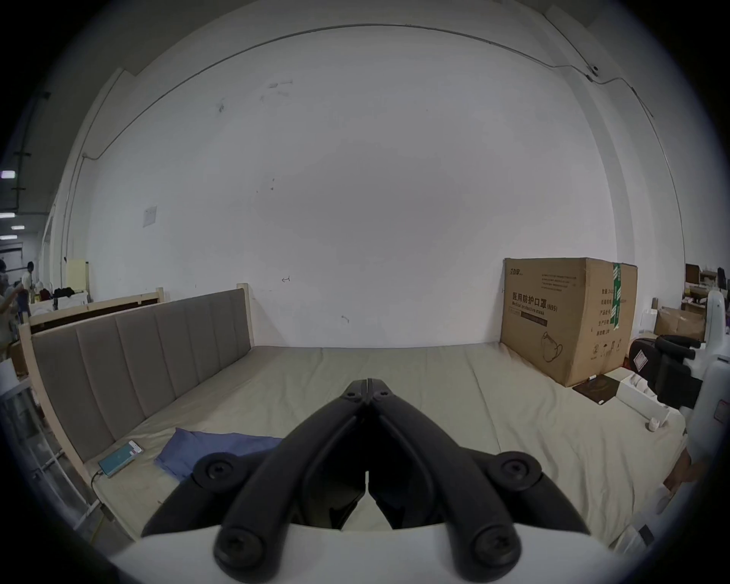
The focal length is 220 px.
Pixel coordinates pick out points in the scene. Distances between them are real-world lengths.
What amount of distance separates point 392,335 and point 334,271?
1.552 feet

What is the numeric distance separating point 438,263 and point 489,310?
42.2 cm

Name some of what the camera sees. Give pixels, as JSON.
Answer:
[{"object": "thin cable", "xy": [356, 25]}]

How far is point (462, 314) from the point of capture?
1.140 m

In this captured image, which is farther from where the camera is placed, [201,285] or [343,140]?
[201,285]

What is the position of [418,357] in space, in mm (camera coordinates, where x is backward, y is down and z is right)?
(-1003, 314, 257)

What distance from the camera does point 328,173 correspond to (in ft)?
3.555

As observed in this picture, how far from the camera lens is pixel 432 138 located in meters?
1.026

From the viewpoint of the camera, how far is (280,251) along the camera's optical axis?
114.5 centimetres

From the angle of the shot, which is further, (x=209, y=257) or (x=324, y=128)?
(x=209, y=257)

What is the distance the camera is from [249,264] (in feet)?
3.807

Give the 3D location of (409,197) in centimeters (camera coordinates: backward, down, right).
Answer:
(-108.0, -51.8, 23.8)

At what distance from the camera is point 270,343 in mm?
1206

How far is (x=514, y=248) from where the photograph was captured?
42.33 inches

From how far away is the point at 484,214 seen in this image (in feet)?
3.492

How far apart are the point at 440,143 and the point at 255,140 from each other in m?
1.168

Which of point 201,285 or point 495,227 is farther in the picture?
point 201,285

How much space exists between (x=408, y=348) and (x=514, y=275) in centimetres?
71.8
